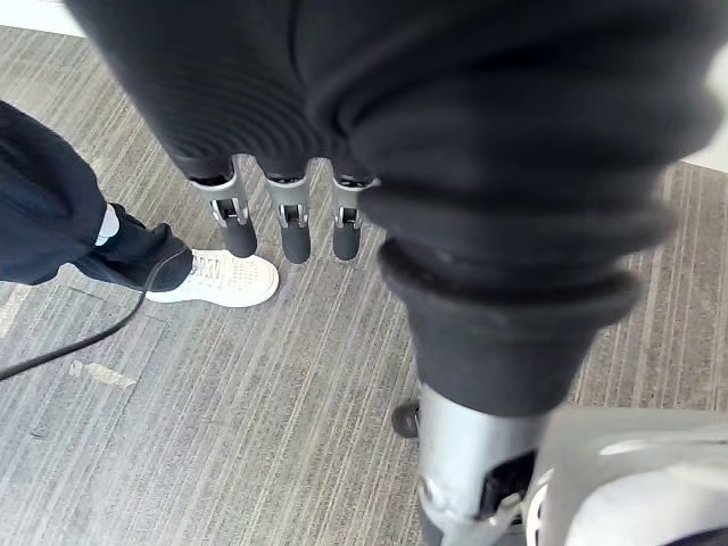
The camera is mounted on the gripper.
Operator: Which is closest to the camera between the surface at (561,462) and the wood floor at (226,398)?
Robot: The surface at (561,462).
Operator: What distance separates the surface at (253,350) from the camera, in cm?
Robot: 66.1 centimeters.
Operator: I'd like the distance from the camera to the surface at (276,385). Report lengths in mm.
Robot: 643 millimeters.
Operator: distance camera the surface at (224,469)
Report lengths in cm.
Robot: 60.9 centimeters.
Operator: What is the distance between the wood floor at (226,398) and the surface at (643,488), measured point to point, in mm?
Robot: 627 millimeters.
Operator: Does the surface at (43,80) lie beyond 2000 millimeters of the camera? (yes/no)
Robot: No.
